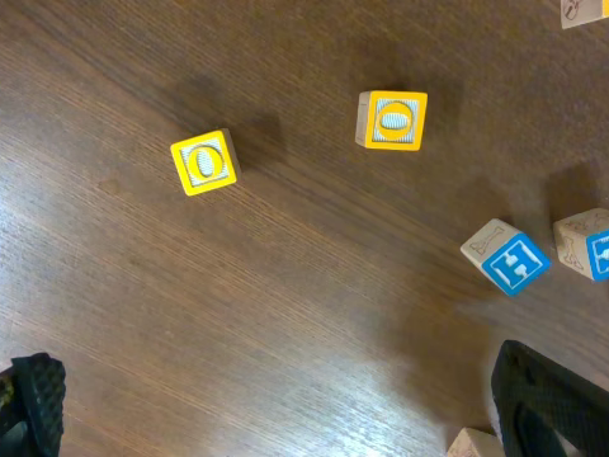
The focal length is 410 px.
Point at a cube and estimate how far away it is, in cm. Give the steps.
Position in the image: (500, 249)
Endpoints: (479, 230), (530, 281)
Size in pixels = √((530 − 479)² + (281 − 230)²) = 72 px
True size ≈ 4.1 cm
Distance from the camera = focal length × true size ÷ size in pixels = 410 × 4.1 ÷ 72 = 23.3 cm
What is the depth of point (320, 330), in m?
0.291
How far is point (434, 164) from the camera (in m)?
0.256
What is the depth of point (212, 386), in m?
0.307
